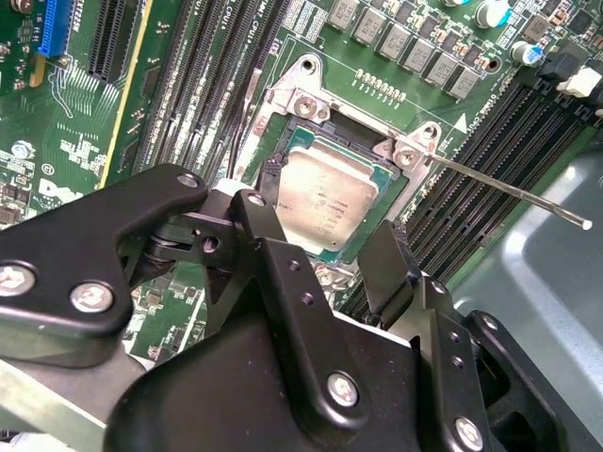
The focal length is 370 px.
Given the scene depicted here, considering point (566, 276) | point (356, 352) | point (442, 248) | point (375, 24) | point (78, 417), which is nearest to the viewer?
point (78, 417)

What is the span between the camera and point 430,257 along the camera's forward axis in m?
0.18

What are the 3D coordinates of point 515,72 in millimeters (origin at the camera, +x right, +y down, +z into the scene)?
(82, -58, 141)

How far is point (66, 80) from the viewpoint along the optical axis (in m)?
0.14

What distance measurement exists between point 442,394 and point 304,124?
0.11 metres

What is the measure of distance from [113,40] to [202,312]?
13.6 centimetres

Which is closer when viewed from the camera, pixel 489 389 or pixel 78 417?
pixel 78 417

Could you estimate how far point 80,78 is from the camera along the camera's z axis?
0.466ft

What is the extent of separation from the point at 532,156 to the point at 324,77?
0.09 metres

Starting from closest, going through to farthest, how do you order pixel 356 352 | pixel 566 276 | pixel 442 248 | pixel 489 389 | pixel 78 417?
1. pixel 78 417
2. pixel 356 352
3. pixel 489 389
4. pixel 566 276
5. pixel 442 248

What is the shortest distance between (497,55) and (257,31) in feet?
0.29

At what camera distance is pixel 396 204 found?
170mm

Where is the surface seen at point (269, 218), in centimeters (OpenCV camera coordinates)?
(-0.9, -0.1, 10.7)

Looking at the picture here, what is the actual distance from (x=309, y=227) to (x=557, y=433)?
0.11 m

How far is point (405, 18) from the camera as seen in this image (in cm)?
13.1

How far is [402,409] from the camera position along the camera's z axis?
0.07 m

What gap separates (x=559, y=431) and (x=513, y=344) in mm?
27

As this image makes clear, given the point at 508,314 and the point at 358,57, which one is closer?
the point at 358,57

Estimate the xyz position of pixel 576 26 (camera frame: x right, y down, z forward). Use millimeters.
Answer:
(99, -71, 133)

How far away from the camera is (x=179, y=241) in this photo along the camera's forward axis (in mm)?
99

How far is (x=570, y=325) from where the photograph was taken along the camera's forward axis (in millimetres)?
137

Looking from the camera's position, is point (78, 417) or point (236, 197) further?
point (236, 197)

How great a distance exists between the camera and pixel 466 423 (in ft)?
0.23
